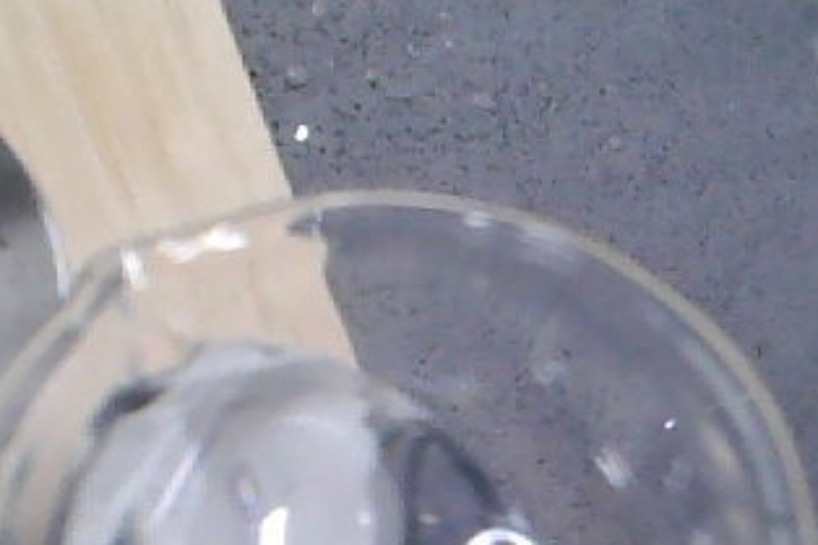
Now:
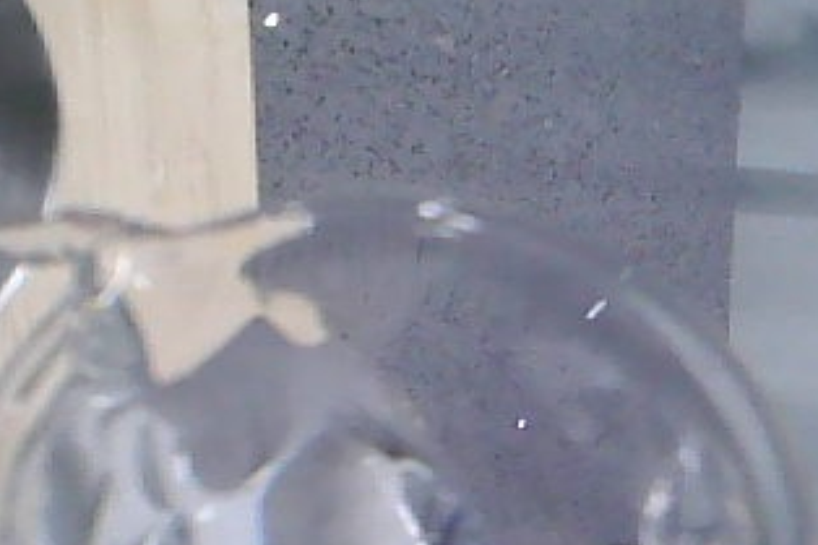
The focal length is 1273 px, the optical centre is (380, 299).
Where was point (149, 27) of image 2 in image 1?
[178, 179]
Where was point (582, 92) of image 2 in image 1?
[641, 100]
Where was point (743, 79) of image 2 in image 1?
[812, 33]
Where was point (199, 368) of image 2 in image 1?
moved
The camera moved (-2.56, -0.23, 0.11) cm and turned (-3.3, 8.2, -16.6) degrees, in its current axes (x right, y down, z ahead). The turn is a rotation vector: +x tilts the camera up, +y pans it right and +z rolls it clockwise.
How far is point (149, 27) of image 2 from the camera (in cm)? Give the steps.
In image 1: (178, 179)
Lens distortion: small
With the camera's turn undone = (178, 179) rotated by (3.3, -8.2, 16.6) degrees = (42, 18)
Disparity in x = 42 - 149 = -107 px
Pixels from centre = 42 - 380 = -338 px
Depth = (focal length · move right - pixels from centre · move ahead) / disparity = (1273 · (-2.56) - (-338) · 0.11) / (-107) = (-3258.88 - (-37.18)) / (-107) = -3221.7 / (-107) = 30.1 cm
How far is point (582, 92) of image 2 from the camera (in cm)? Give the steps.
In image 1: (641, 100)
Lens distortion: small
With the camera's turn undone = (641, 100) rotated by (3.3, -8.2, 16.6) degrees = (515, 86)
Disparity in x = 515 - 582 = -67 px
Pixels from centre = 515 - 380 = 135 px
Depth = (focal length · move right - pixels from centre · move ahead) / disparity = (1273 · (-2.56) - 135 · 0.11) / (-67) = (-3258.88 - 14.85) / (-67) = -3273.73 / (-67) = 48.9 cm
